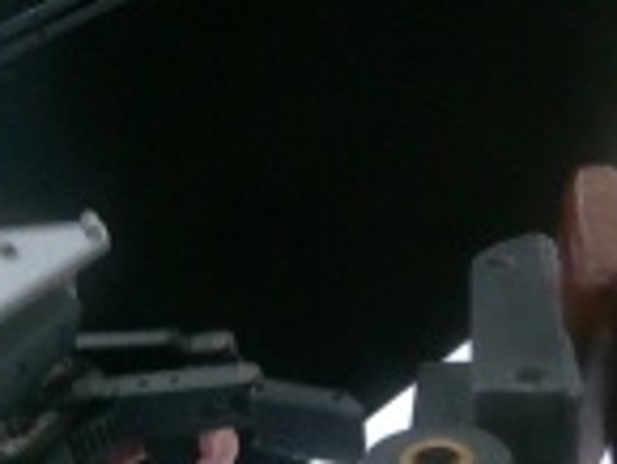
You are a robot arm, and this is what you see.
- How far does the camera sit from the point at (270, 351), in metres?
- Approximately 1.296 metres.
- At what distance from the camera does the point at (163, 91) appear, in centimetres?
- Approximately 122.5 centimetres.
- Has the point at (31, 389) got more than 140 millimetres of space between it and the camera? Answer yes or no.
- Yes.
